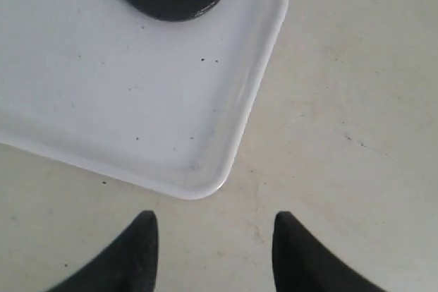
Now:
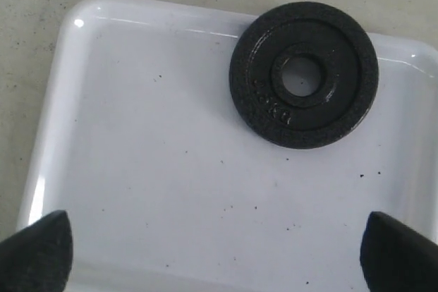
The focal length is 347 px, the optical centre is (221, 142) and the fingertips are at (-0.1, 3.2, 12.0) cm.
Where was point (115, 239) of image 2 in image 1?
out of view
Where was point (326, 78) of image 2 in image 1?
out of view
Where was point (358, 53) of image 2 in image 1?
out of view
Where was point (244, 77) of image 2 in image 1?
out of view
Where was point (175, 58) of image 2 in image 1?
out of view
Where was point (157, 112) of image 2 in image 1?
out of view
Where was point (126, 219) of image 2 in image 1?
out of view
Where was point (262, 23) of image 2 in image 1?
out of view
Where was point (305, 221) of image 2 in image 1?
[145, 85]
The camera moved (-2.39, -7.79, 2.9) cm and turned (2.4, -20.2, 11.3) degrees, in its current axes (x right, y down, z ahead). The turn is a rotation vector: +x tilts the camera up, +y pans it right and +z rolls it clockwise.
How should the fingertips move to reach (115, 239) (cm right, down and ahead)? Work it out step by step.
Same point in image 1: out of view, so can't triangulate
Depth by eye ≈ 22.5 cm
Right of the camera = (x − centre x) × depth / focal length = (115 − 221) × 22.5 / 347 = -6.9 cm
Down from the camera = (y − centre y) × depth / focal length = (239 − 142) × 22.5 / 347 = 6.3 cm
From the fingertips = (right, down, depth) − fingertips = (-6.9, 6.3, 22.5) − (-0.1, 3.2, 12.0) = (-6.8, 3.1, 10.5) cm
Would the fingertips close on that exact spot? no
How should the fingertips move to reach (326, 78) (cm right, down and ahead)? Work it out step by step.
Same point in image 1: out of view, so can't triangulate
Depth by eye ≈ 21.2 cm
Right of the camera = (x − centre x) × depth / focal length = (326 − 221) × 21.2 / 347 = 6.4 cm
Down from the camera = (y − centre y) × depth / focal length = (78 − 142) × 21.2 / 347 = -3.9 cm
From the fingertips = (right, down, depth) − fingertips = (6.4, -3.9, 21.2) − (-0.1, 3.2, 12.0) = (6.5, -7.1, 9.2) cm
Would the fingertips close on that exact spot? no
